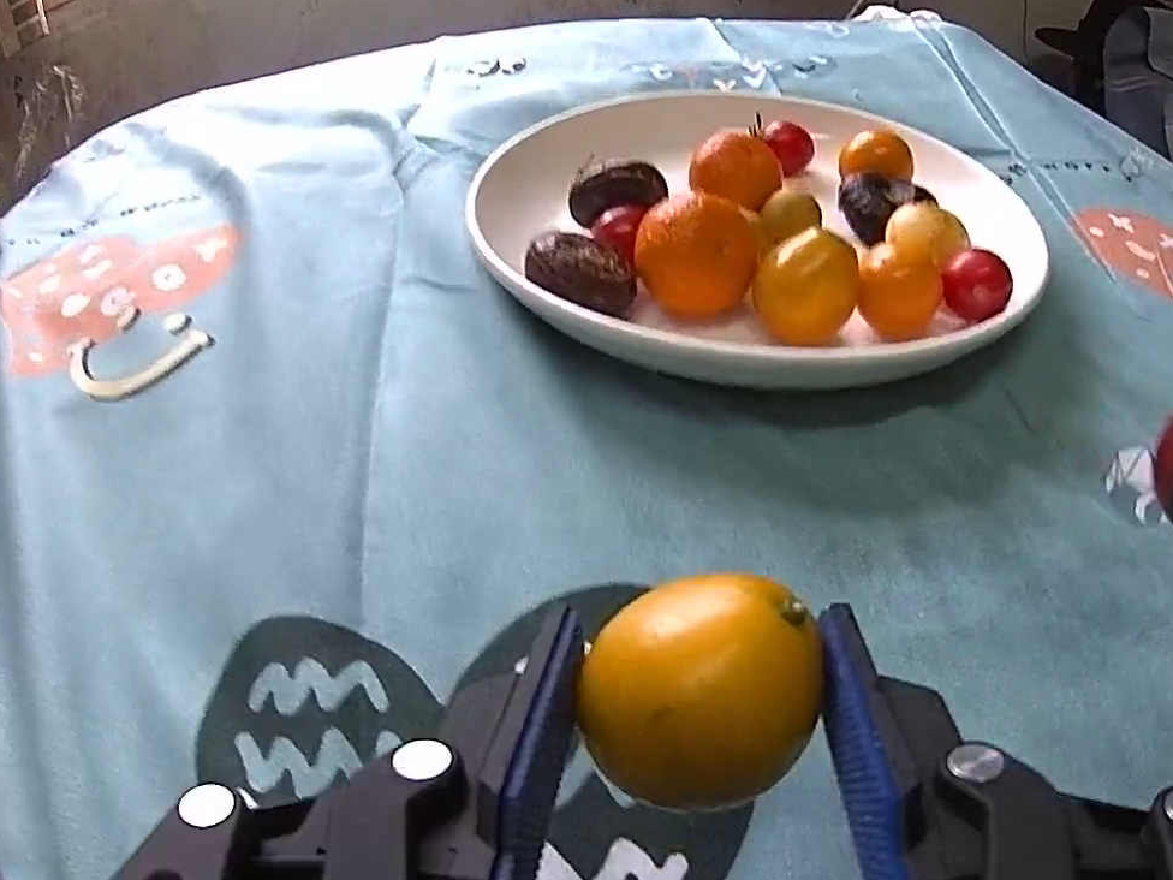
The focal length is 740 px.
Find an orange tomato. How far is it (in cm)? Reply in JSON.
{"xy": [899, 291], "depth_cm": 26.4}
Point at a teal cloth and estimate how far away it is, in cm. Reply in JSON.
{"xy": [238, 574], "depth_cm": 19.2}
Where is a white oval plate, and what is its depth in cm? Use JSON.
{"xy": [518, 194], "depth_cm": 32.4}
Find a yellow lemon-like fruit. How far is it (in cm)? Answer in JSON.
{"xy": [698, 693], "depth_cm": 9.8}
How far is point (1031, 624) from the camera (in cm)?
19.5
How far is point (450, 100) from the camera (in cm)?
45.4
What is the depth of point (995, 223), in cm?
32.9
